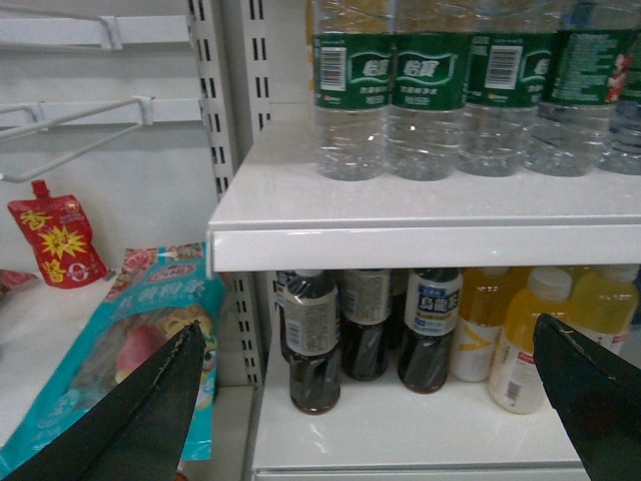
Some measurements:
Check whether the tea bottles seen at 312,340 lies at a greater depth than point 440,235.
yes
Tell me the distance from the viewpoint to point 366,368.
approximately 52.6cm
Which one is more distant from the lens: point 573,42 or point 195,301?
point 195,301
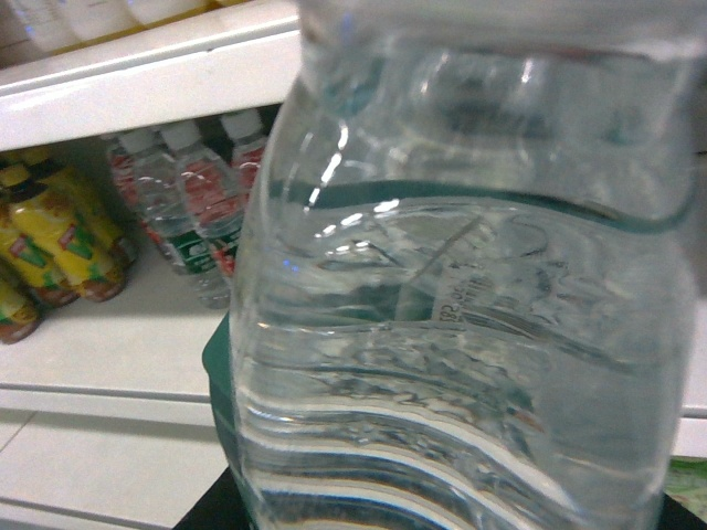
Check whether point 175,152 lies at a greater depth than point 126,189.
no
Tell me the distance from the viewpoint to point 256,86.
approximately 20.7cm
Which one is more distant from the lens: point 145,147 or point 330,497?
point 145,147
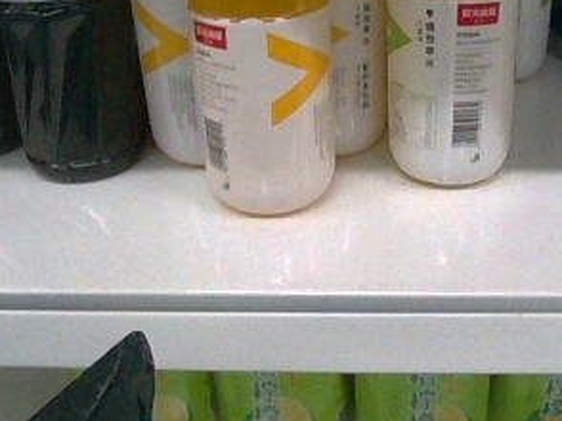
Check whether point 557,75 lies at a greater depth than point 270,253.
yes
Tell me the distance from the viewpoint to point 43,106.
approximately 40.9cm
